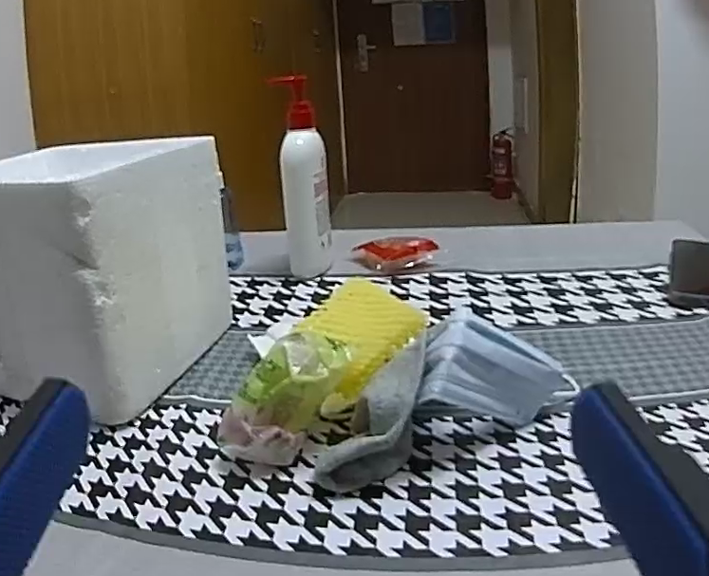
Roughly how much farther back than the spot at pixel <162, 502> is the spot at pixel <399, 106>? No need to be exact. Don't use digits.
three thousand six hundred fifty-three millimetres
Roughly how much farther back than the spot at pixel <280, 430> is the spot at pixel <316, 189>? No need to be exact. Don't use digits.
two hundred sixty-two millimetres
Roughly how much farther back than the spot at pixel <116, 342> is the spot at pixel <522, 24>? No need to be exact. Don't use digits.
two thousand seven hundred seventy-nine millimetres
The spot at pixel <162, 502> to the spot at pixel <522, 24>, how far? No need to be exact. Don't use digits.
three thousand four hundred sixty-three millimetres
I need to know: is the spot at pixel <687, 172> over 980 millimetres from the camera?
yep
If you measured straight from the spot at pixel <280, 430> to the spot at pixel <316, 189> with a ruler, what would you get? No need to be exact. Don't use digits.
three hundred fourteen millimetres
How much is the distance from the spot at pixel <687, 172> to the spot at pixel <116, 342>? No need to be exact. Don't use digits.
one thousand four hundred seventy-one millimetres
